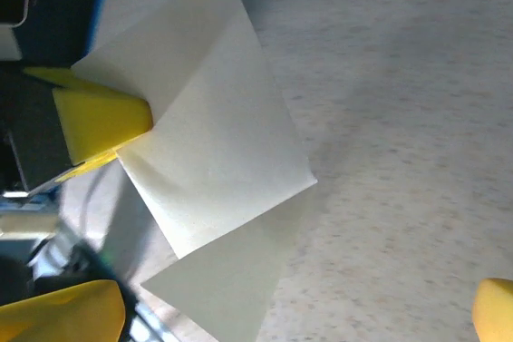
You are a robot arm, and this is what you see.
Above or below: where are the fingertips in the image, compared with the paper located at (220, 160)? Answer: below
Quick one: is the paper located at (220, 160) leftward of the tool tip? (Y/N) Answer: Y
